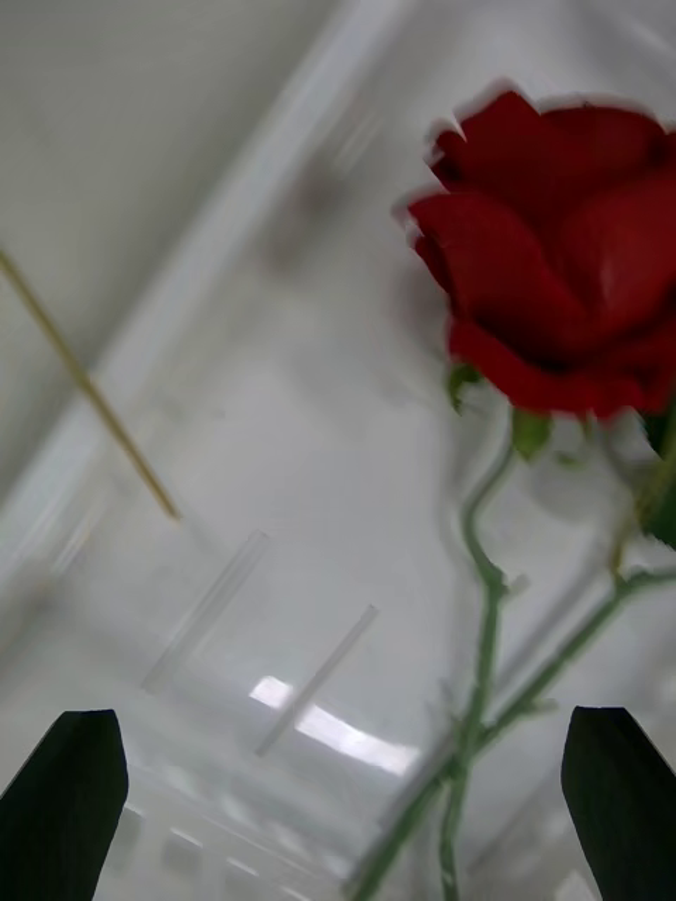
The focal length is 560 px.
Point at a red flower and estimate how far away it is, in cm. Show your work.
Pixel: (556, 261)
Edges: (542, 111), (542, 411)
Span in pixels = 411 - 111 = 300 px
True span ~ 6.8 cm
Distance = focal length * true span / span in pixels = 560 * 6.8 / 300 = 12.7 cm
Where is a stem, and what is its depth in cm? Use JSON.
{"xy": [493, 583], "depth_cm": 20.3}
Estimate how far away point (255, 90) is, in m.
0.171
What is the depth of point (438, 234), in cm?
12.7
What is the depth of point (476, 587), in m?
0.203
